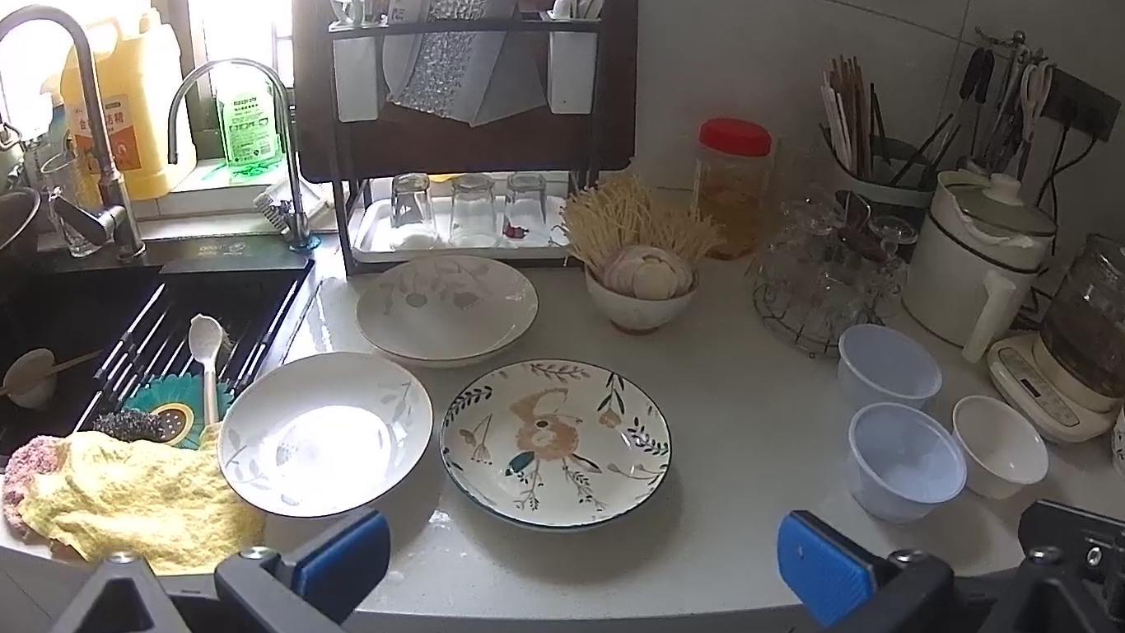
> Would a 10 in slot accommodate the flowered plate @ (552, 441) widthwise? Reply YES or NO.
YES
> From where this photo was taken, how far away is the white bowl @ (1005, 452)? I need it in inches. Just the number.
21.4
